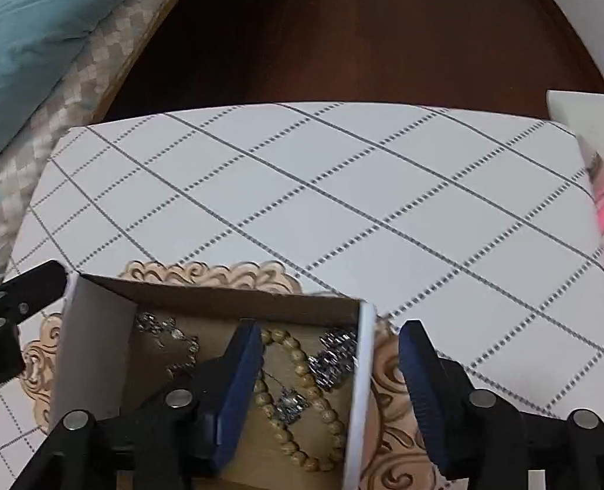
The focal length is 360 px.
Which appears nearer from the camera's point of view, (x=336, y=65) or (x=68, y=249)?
(x=68, y=249)

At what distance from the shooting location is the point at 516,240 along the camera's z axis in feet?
0.725

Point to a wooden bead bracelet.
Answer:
(299,415)

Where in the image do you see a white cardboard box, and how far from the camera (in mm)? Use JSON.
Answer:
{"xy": [94, 355], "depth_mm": 204}

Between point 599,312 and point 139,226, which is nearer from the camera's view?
point 599,312

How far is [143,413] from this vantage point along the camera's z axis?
0.250 ft

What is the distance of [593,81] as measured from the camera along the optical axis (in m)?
0.723

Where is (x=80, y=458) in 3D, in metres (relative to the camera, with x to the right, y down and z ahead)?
(-0.049, 0.046, 0.058)

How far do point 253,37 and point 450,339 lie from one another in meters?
1.156

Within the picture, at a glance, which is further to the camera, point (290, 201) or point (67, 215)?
point (67, 215)

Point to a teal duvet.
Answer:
(9, 14)

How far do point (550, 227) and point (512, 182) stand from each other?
4.5 centimetres

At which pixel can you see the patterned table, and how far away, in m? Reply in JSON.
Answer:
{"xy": [332, 189], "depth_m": 0.263}

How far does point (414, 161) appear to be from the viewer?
259mm

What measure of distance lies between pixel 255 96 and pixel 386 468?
94.6 cm

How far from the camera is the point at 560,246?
212 mm

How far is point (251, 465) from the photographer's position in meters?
0.200

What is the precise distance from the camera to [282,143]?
287 millimetres

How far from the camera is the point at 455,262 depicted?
0.225m

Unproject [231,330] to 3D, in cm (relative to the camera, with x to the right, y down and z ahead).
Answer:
(-4.8, 5.7, 23.4)

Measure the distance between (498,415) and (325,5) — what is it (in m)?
1.329
